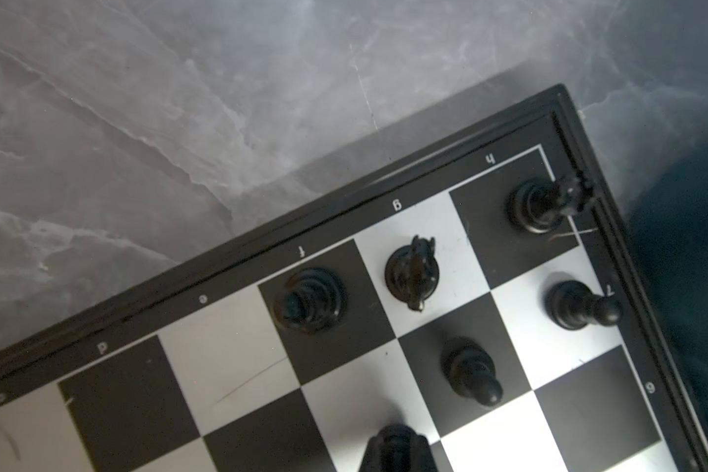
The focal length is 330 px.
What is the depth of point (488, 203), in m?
0.115
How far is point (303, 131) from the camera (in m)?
0.133
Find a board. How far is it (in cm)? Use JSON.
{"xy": [165, 441], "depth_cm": 11.0}
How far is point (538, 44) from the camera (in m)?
0.137
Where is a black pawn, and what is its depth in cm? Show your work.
Pixel: (578, 307)
Opposite edges: (547, 308), (617, 300)
Apparent size = sqrt((617 - 547)^2 + (308 - 300)^2) = 70 px
Actual size: about 2.2 cm
Distance = focal length * actual size / apparent size = 330 * 2.2 / 70 = 10.4 cm
